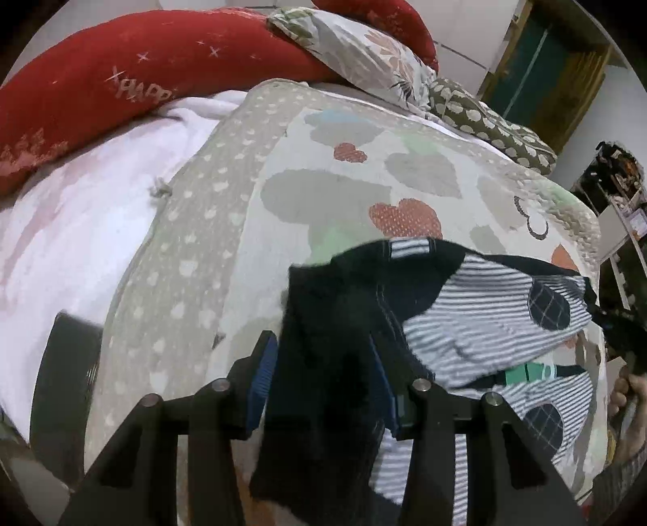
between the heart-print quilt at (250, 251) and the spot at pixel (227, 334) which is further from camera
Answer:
The farther one is the heart-print quilt at (250, 251).
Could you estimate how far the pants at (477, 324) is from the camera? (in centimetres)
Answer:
I'd say 19.0 centimetres.
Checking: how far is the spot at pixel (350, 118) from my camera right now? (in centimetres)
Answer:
Depth: 35.6 centimetres.
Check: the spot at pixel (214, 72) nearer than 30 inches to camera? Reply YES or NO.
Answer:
YES
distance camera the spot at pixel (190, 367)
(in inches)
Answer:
It's roughly 5.9 inches from the lens.
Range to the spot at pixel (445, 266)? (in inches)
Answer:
It's roughly 8.0 inches from the lens.
